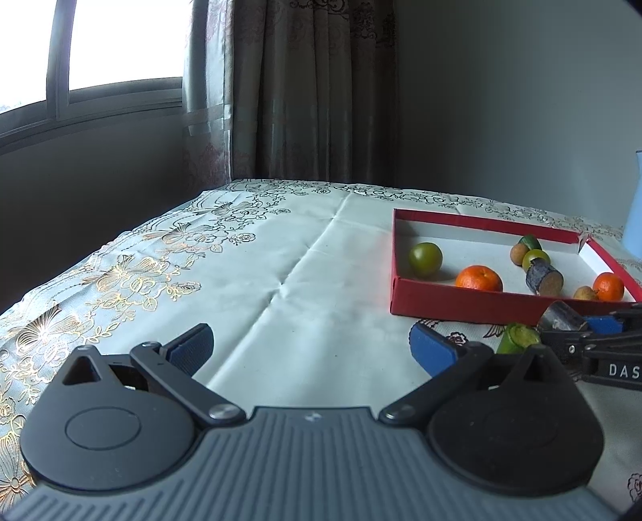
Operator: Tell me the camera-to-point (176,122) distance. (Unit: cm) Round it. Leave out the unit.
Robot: 71
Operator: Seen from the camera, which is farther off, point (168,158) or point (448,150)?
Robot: point (448,150)
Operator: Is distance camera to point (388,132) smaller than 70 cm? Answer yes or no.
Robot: No.
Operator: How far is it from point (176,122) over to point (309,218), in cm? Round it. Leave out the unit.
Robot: 56
